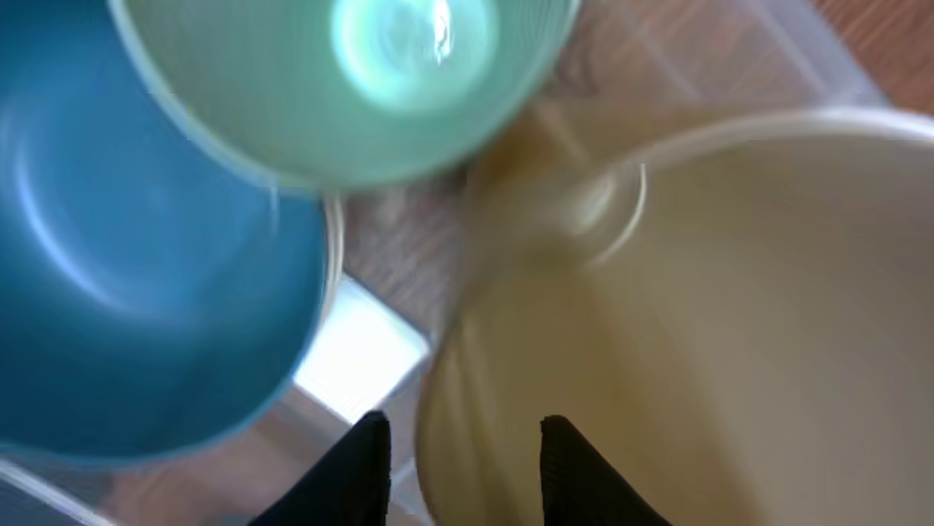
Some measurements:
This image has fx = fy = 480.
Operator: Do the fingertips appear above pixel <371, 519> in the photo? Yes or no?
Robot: yes
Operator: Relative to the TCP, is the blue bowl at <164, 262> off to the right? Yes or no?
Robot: no
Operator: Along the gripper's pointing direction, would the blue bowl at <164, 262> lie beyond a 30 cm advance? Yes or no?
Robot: no
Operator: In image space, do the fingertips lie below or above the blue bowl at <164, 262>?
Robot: below
